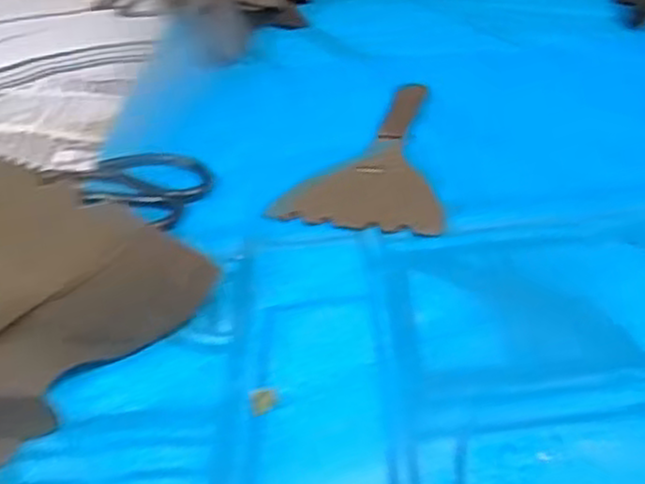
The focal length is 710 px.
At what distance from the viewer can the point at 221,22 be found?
71.5 cm

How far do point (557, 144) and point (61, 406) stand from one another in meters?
0.370

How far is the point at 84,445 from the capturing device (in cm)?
37.0

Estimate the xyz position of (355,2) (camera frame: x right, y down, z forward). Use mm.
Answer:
(39, -276, 797)

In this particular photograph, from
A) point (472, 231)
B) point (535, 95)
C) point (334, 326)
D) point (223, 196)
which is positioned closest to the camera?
point (334, 326)

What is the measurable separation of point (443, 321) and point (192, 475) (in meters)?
0.152

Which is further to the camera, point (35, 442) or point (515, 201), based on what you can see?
point (515, 201)

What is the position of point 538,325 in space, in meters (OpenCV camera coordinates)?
(0.122, 0.046, 0.396)

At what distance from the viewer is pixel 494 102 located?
1.907ft

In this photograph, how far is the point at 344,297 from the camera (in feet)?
1.432

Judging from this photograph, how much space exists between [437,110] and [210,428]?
32.2 cm

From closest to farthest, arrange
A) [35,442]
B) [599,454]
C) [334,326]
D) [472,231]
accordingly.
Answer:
[599,454], [35,442], [334,326], [472,231]

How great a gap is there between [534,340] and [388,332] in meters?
0.081

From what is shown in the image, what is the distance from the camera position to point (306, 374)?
391mm

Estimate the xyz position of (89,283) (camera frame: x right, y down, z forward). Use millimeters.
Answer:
(-113, 18, 383)

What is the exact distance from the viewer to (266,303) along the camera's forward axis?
437mm

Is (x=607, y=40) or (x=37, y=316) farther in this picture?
(x=607, y=40)

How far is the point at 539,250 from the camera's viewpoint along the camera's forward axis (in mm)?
446

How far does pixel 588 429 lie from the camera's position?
343 mm

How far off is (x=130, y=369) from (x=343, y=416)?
0.391ft

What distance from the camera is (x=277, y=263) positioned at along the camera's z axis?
46.4cm

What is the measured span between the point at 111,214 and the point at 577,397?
0.253 metres

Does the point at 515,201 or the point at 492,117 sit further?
the point at 492,117
